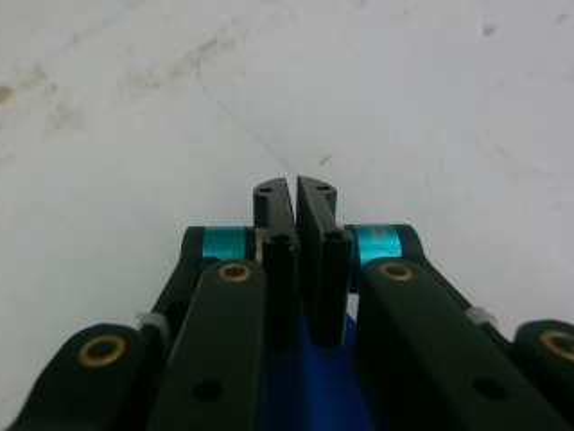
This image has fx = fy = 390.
In this picture, how far from the camera is the blue cloth near (304,385) (mm)?
It's about 92 mm away.
Looking at this photo, what's the depth of the spot at pixel (521,157) (mm)?
Estimated at 151 mm.
In this photo, does the spot at pixel (363,83) lie less than 93 mm from the point the shot was taken from?
No
Between the spot at pixel (121,18) and the spot at pixel (257,270), which is further from where the shot was taken?
It would be the spot at pixel (121,18).
Which has the lower depth value, the spot at pixel (69,24) or the spot at pixel (173,300)?
The spot at pixel (173,300) is closest.
The spot at pixel (268,252) — depth (mm)?
Depth: 82 mm.
